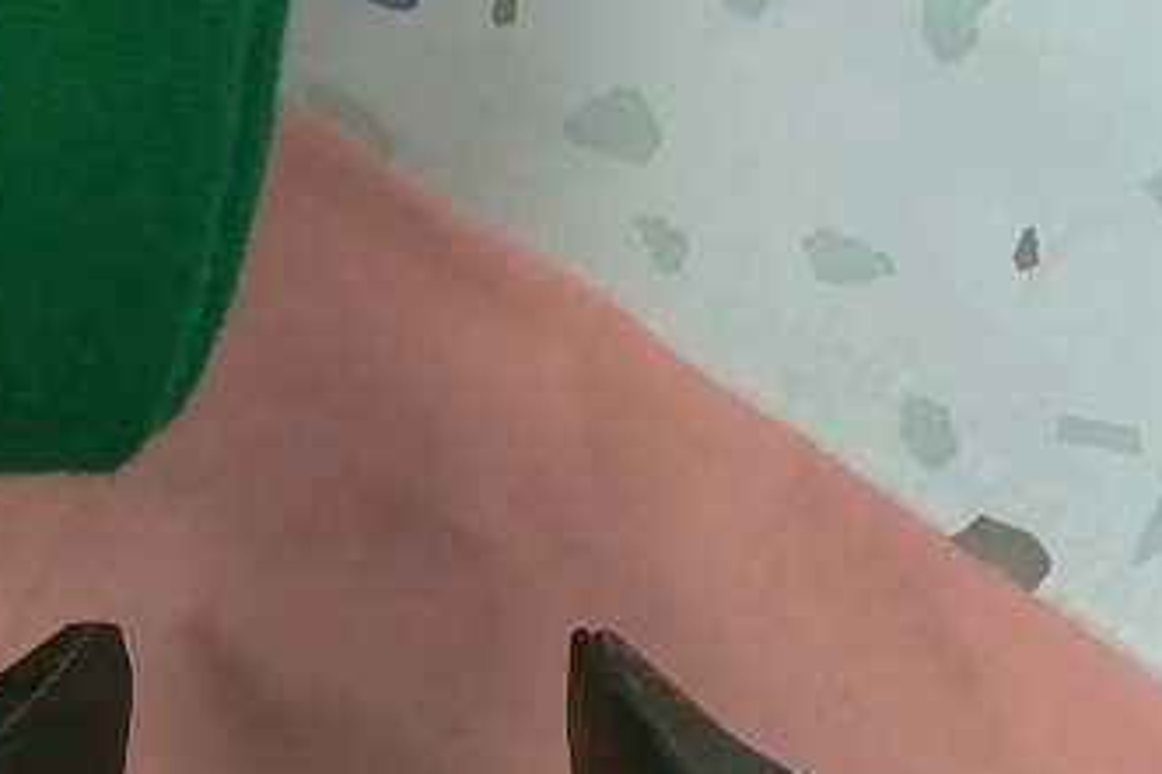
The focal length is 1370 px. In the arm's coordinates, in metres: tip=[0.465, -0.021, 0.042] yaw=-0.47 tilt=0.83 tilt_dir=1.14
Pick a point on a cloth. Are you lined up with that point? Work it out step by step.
Cloth: at (439, 464)
Where the gripper would land if lowered vertically: (360, 619)
Offset right in the image ≈ 0.010 m
Offset up in the image ≈ 0.020 m
Image right, in the arm's axes = (cos(yaw), sin(yaw)) = (cos(-0.47), sin(-0.47)) = (0.892, -0.453)
Image up, in the arm's axes = (-sin(yaw), cos(yaw)) = (0.453, 0.892)
Move = offset right · image right + offset up · image up = 0.010 · (0.892, -0.453) + 0.020 · (0.453, 0.892) = (0.018, 0.013) m
New position = tip + move = (0.465, -0.021) + (0.018, 0.013) = (0.483, -0.008) m
Distance to move = √(0.018² + 0.013²) = 0.022 m
Lined up (within 0.02 m)? 0.022 ≥ 0.02, so no
